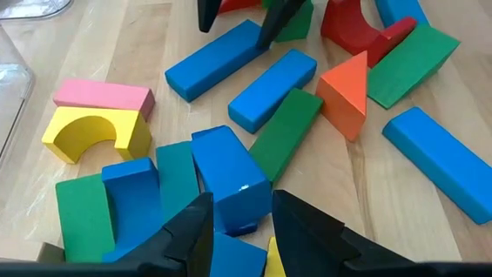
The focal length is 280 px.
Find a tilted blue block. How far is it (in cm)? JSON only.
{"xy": [231, 178], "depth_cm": 14.7}
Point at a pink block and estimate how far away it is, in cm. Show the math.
Pixel: (104, 94)
Edge pixels: (58, 89), (153, 104)
Span in the image = √((153 − 58)² + (104 − 89)²) = 96 px
Physical span ≈ 7.5 cm
Depth = focal length × physical span ÷ span in the image = 280 × 7.5 ÷ 96 = 21.9 cm
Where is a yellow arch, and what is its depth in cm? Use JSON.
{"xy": [96, 135], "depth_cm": 19.9}
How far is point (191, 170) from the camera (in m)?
0.173
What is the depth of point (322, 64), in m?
0.225
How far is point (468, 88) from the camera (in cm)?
20.1
